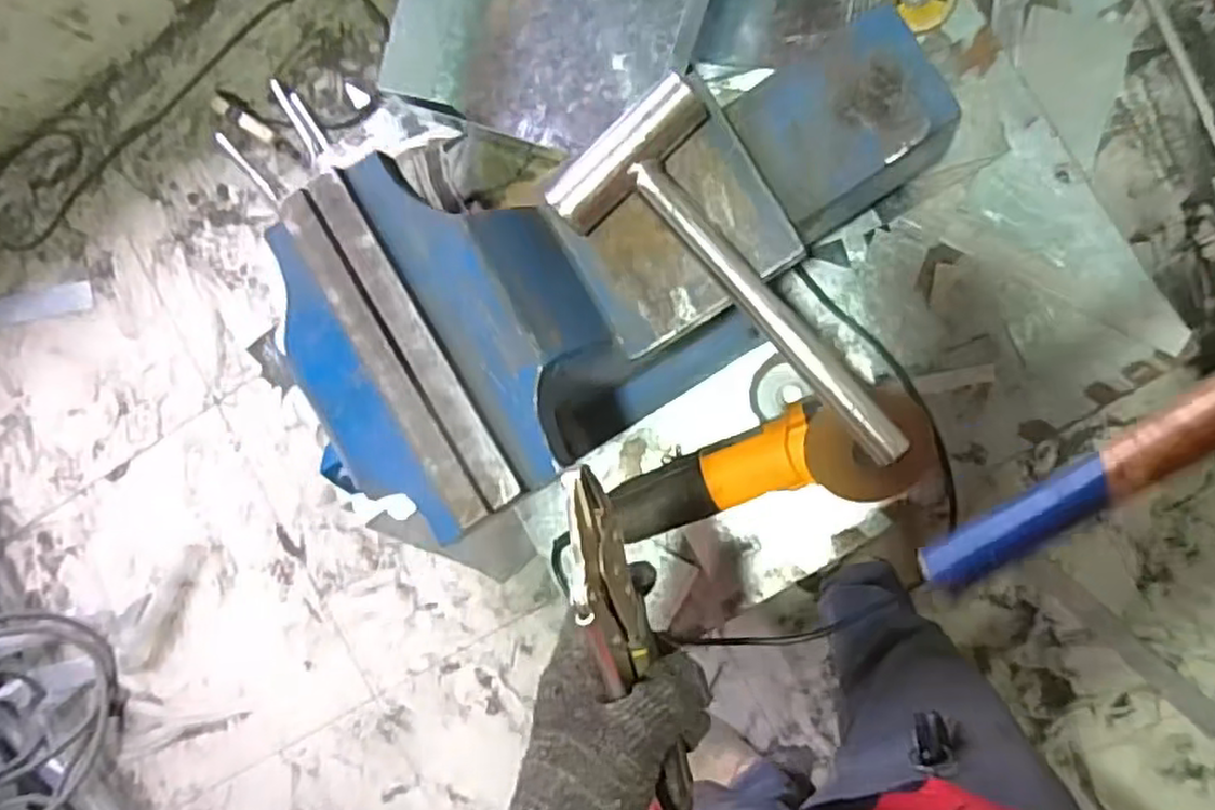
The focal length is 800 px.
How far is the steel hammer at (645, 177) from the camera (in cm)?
54.9
